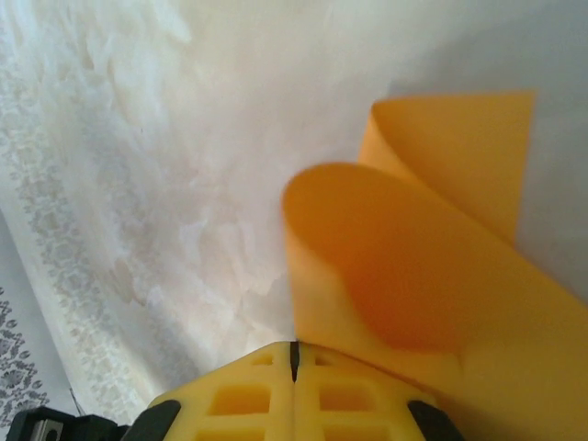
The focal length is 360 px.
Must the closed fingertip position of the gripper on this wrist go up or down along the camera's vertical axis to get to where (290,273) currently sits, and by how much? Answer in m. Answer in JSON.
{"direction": "up", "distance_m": 0.024}

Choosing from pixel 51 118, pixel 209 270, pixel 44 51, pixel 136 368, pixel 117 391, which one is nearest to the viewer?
pixel 209 270

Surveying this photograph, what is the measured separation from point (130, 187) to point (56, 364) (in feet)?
2.172

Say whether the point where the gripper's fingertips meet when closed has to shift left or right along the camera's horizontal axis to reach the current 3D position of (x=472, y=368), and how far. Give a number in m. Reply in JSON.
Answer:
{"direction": "right", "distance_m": 0.029}

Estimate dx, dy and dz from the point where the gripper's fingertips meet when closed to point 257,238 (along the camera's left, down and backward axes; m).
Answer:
(0.010, -0.032, -0.001)

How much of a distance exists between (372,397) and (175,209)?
0.087 m

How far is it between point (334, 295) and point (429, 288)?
0.022m

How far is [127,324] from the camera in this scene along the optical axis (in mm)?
218

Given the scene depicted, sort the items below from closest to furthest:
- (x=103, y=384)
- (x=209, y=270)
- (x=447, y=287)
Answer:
(x=447, y=287) → (x=209, y=270) → (x=103, y=384)

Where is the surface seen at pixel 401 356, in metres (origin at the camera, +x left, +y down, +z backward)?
(-0.021, 0.025, -0.069)

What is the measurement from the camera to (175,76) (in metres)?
0.098

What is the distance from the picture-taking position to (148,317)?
0.183 metres

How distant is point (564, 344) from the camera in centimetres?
4.8

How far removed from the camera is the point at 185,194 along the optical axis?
0.114m

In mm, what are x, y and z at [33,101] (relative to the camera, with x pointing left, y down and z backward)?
(157, -74, -216)

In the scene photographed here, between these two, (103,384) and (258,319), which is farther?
(103,384)

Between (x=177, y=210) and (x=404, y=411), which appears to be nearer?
(x=404, y=411)

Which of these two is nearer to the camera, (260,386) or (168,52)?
(260,386)

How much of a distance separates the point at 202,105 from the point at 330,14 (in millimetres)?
45

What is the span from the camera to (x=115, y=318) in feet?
0.768

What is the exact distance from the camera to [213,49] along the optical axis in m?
0.083

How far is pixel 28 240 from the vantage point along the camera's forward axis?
1.419 ft

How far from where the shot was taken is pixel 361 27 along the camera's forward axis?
5.7 cm

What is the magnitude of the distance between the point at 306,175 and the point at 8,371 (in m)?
0.754

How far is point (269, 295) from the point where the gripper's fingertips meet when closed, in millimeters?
18

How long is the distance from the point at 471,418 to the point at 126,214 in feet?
0.484

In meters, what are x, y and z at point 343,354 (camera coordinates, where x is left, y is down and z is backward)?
(-0.011, 0.030, -0.082)
